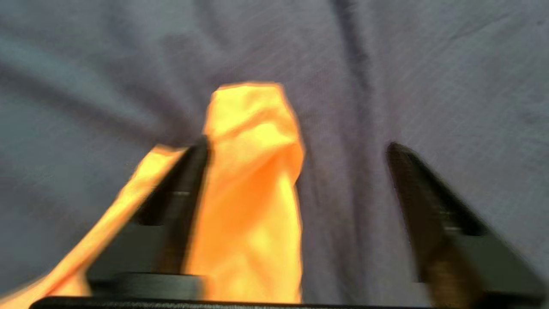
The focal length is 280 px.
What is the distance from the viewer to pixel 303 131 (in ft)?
0.638

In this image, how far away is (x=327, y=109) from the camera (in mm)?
197

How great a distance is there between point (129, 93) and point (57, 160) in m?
0.061

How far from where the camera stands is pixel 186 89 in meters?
0.191

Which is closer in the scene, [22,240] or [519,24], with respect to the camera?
[22,240]

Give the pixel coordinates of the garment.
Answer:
[248,171]

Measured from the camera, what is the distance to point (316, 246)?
0.187 m

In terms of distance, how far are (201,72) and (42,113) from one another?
0.342 ft

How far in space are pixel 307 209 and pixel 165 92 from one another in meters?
0.125

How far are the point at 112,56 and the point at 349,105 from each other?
16.8 centimetres

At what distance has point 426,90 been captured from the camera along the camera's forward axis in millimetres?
208

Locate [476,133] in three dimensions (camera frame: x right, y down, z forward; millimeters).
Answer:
(154, -18, 208)

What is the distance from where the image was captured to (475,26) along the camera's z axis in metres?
0.217

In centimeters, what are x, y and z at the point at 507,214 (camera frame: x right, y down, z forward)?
(17.3, 4.3, 20.4)

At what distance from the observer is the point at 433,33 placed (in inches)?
8.38

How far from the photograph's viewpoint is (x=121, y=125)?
0.597ft
